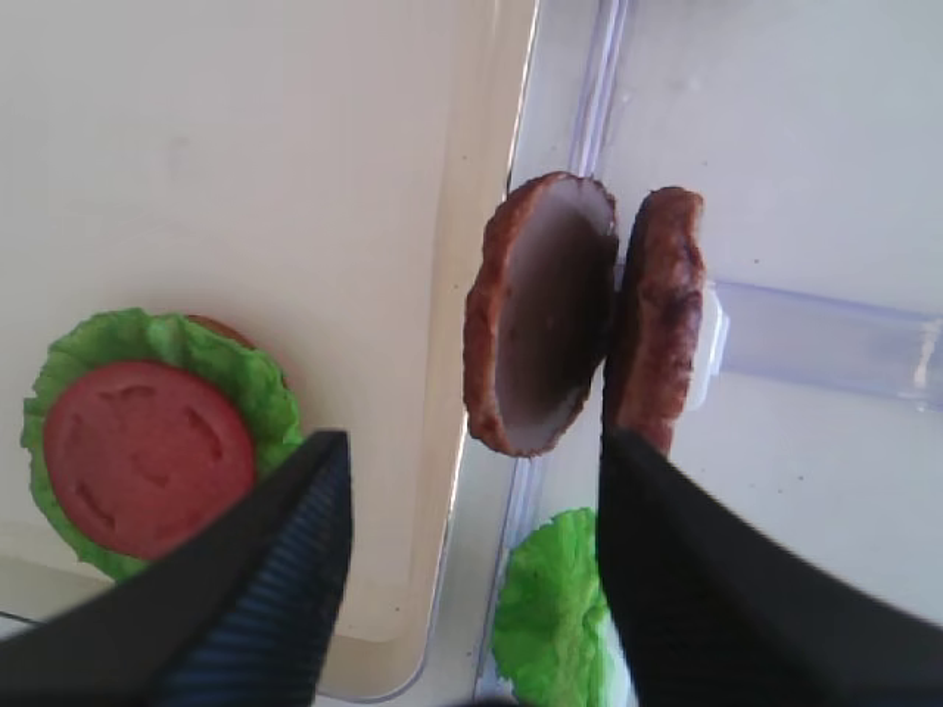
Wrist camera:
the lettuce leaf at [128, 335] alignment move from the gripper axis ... 13 cm to the left, 3 cm down
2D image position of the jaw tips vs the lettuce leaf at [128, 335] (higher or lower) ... lower
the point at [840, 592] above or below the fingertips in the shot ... below
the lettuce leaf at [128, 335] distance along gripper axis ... 15 cm
